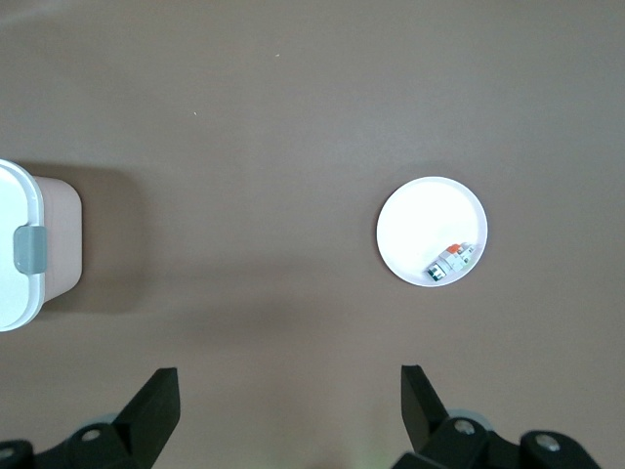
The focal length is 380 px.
[request] Estimate the physical length of the grey latch seen at (29, 239) from the picture.
[reply] 63 millimetres
[request] Wider than 100 millimetres? I mean the white plate seen at (433, 214). Reply YES or NO.
[reply] YES
[request] Give the depth of the grey latch seen at (29, 239) relative to the camera.
[reply] 497 millimetres
